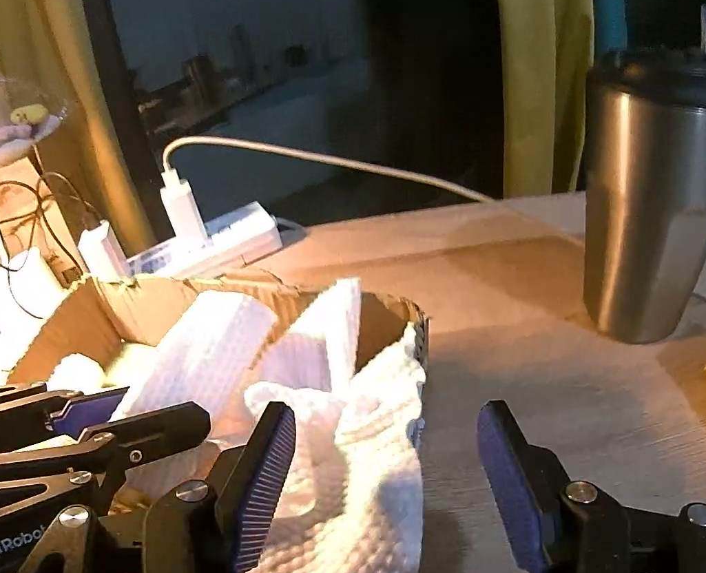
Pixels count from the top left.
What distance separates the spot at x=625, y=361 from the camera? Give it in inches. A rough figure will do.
~8 in
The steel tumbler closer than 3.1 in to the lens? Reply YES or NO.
NO
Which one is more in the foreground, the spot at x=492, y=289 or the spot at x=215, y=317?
the spot at x=215, y=317
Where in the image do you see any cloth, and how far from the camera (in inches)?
x=351, y=468, 5 in
